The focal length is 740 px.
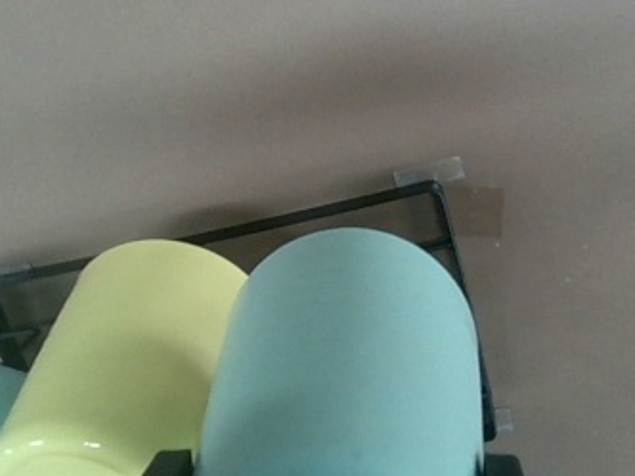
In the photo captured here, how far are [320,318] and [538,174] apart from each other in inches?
7.36

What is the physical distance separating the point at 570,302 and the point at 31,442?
23.6 centimetres

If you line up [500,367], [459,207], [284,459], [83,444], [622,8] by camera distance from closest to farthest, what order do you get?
[284,459] → [83,444] → [622,8] → [459,207] → [500,367]

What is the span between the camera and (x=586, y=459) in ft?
1.197

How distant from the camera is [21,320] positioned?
0.381 m

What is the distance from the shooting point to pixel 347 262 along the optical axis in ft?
0.605

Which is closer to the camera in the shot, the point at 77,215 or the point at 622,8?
the point at 622,8

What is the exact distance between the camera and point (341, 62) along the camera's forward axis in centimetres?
31.4

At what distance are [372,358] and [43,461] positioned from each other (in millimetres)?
101

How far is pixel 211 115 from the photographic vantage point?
0.331 m

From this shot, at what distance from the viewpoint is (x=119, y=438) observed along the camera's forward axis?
199 millimetres

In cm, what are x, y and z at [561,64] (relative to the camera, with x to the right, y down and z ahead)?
(10.2, -7.3, 30.0)

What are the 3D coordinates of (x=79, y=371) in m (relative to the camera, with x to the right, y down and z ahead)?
(-0.065, 0.037, 0.213)

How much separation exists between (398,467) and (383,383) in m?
0.021

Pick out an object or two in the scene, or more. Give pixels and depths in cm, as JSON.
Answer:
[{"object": "yellow cup", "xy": [111, 371], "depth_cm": 21.2}, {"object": "sage-green cup", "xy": [341, 392], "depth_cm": 14.2}]

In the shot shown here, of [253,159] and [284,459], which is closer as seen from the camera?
[284,459]

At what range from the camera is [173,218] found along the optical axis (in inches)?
13.83

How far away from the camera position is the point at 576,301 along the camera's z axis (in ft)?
1.103
